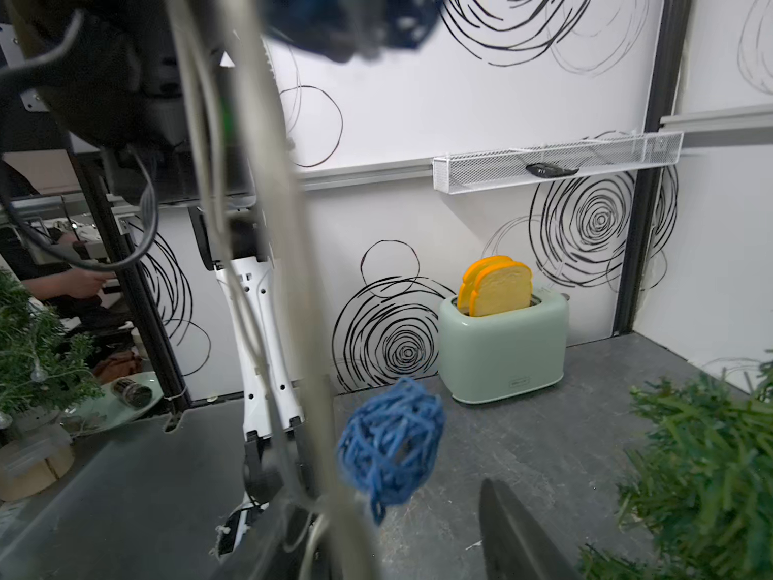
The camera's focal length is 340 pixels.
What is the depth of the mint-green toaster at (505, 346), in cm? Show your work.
Actual size ~ 22.3 cm
Opposite edges: (439, 353), (566, 340)
Size in pixels = sqrt((566 - 439)**2 + (353 - 340)**2) = 128 px
Distance = focal length * actual size / size in pixels = 340 * 22.3 / 128 = 59.2 cm
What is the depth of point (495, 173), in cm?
61.6
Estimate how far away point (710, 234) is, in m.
0.656
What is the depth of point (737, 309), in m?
0.627
